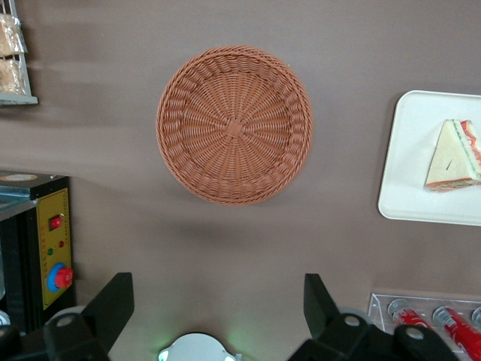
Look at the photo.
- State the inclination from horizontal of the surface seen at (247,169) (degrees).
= 7
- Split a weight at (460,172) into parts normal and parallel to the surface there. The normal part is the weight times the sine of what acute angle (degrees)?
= 1
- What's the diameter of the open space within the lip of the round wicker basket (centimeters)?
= 27.5
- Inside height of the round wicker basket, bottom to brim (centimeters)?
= 4.6
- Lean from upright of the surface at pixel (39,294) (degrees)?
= 7
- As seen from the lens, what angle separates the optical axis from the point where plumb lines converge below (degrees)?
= 12
